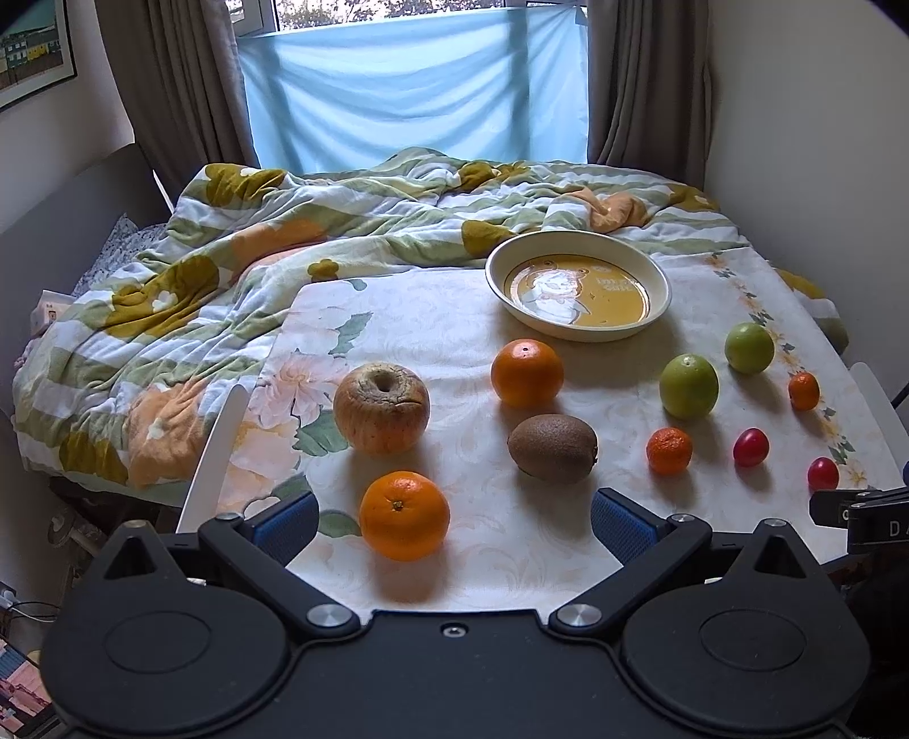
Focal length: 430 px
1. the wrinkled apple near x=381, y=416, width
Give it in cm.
6.7
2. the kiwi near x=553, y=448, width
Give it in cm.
6.1
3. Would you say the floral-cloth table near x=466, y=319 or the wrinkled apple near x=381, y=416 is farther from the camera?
floral-cloth table
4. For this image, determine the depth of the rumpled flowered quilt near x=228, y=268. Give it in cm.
87.1
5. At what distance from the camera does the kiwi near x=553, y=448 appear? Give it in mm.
271
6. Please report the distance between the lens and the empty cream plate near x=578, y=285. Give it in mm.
443
